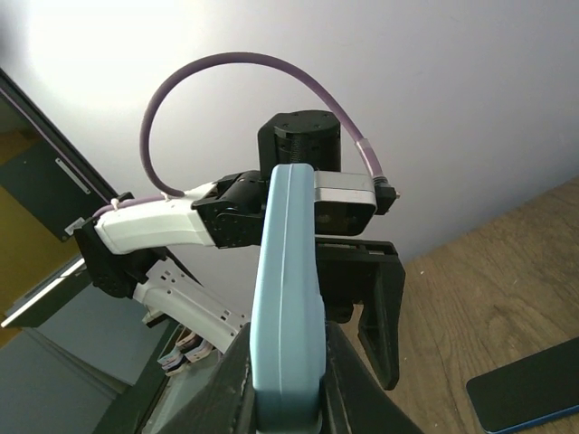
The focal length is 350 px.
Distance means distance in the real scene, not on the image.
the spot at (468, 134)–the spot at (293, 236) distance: 699 millimeters
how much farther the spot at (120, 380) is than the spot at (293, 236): 3284 millimeters
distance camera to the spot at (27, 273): 3203 millimeters
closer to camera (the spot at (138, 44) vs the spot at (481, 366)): The spot at (481, 366)
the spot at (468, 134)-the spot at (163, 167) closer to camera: The spot at (468, 134)
